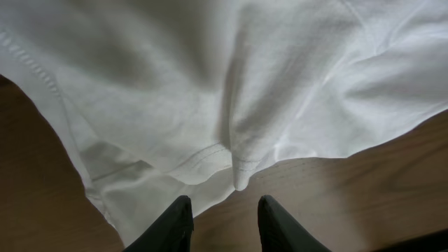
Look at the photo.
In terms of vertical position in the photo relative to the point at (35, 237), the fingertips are further up.
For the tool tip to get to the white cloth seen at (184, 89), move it 1.0 inches to the left, 1.1 inches up and 2.9 inches forward.
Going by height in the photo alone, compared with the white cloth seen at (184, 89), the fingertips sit lower.
